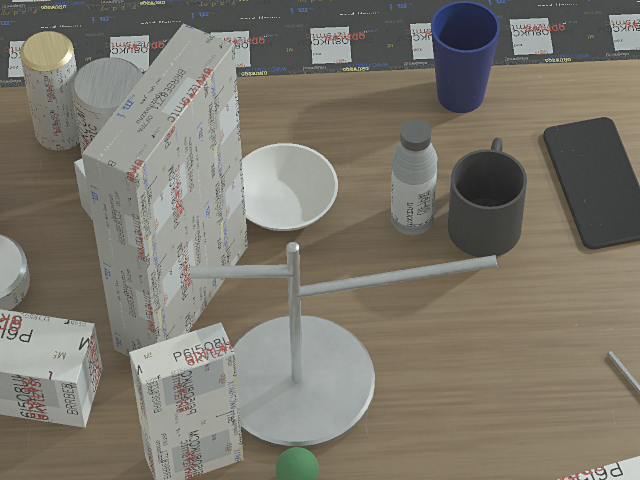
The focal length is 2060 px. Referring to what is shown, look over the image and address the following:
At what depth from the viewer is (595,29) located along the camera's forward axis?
3244 millimetres

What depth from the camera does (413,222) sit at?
205.9 cm

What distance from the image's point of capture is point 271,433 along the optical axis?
6.320 feet

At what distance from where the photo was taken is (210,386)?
1.805 metres

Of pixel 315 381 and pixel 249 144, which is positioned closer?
pixel 315 381

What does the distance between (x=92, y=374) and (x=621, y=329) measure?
1.683 ft

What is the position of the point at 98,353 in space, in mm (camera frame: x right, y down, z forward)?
(-210, 108, 1959)

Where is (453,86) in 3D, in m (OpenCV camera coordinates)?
(0.138, -0.158, 2.131)

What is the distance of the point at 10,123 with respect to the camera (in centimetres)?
216.8

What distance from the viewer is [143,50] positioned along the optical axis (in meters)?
3.228

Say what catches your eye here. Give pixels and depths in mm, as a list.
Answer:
- box (188, 403): 1813 mm

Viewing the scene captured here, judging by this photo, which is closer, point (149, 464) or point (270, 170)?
point (149, 464)

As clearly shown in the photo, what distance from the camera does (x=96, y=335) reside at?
1939 millimetres

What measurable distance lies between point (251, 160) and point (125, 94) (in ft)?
0.491

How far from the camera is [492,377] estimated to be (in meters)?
1.976

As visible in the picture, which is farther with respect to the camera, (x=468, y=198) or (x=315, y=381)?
(x=468, y=198)

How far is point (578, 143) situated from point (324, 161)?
26.6 centimetres

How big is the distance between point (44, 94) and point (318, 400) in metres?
0.422
